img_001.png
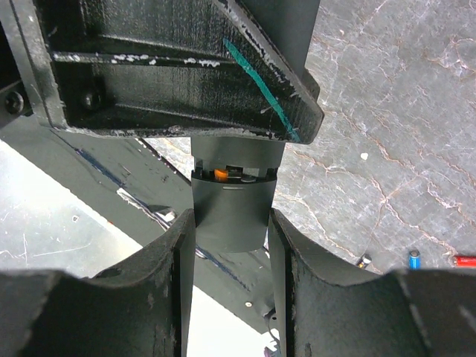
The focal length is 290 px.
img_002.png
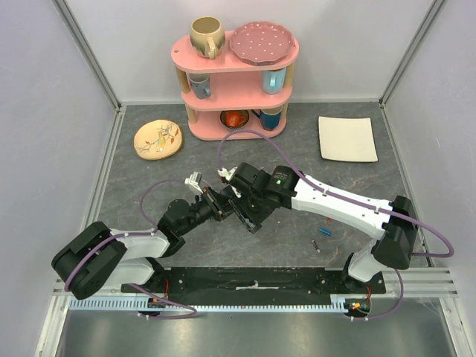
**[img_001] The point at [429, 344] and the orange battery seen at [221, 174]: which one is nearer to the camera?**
From the camera's viewpoint, the closer of the point at [429, 344] and the orange battery seen at [221, 174] is the point at [429, 344].

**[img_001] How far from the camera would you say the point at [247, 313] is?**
Seen from the camera, the point at [247, 313] lies at a depth of 40.1 centimeters.

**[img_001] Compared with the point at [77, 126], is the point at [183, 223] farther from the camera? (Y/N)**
Y

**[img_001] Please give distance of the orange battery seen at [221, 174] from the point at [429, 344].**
The straight-line distance between the orange battery seen at [221, 174] and the point at [429, 344] is 10.4 centimeters.

